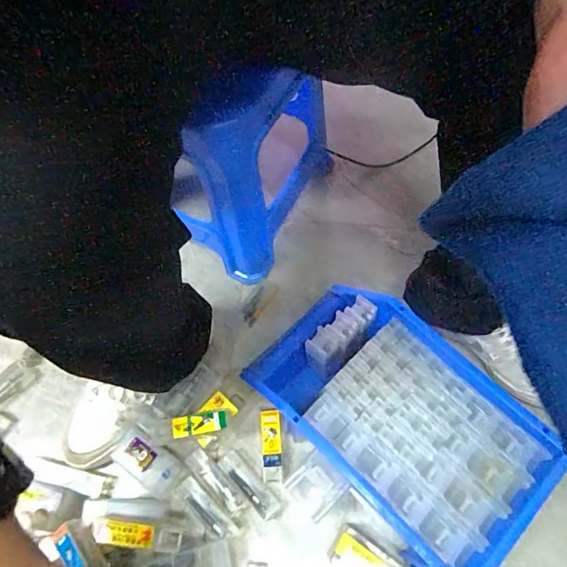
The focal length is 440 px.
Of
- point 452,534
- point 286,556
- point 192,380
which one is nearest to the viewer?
point 452,534

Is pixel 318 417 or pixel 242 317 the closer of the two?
pixel 318 417

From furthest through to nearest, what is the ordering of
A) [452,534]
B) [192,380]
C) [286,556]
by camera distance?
1. [192,380]
2. [286,556]
3. [452,534]

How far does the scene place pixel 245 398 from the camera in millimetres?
635

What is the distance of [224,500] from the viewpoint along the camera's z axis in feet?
1.916

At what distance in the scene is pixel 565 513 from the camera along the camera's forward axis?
0.585m

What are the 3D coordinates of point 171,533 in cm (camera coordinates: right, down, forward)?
(-13.6, 30.3, 53.6)

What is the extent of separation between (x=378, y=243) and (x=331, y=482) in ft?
1.420

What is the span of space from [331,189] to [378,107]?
0.188 m

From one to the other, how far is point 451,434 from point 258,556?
291mm

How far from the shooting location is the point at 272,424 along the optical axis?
24.03 inches

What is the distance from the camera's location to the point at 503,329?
586 mm

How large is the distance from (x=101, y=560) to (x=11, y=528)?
0.181 meters

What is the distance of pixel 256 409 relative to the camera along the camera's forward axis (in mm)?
632

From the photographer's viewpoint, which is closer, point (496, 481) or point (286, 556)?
point (496, 481)

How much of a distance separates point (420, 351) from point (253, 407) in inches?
9.60

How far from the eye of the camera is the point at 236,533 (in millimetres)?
570

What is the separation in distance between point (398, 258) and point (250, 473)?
42.9cm

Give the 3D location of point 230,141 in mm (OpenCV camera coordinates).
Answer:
(-65, -173, 539)

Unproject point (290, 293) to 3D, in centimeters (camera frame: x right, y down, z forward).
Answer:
(1.2, 1.6, 73.0)

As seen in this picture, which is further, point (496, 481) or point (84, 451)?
point (84, 451)

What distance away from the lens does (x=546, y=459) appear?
490 mm

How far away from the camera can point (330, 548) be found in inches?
22.29
